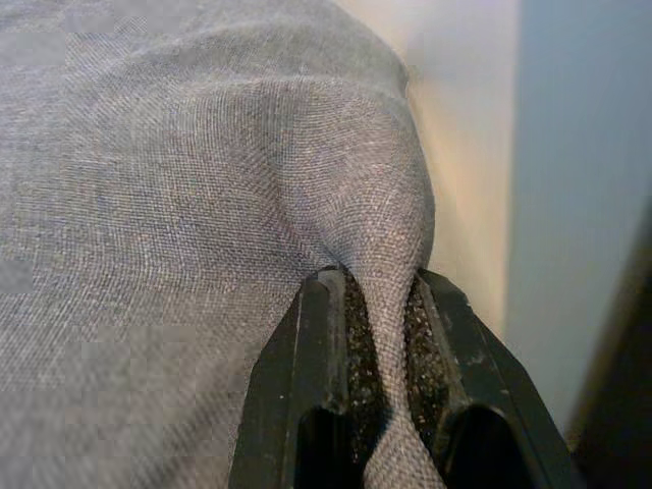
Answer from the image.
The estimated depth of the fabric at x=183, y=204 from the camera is 102 mm.
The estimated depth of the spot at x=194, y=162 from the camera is 107 mm.
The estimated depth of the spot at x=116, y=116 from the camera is 114 mm.
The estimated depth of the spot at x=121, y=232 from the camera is 97 mm.
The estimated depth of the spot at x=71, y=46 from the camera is 138 mm.
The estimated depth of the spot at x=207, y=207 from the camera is 102 mm.
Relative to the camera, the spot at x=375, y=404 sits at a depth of 66 mm.
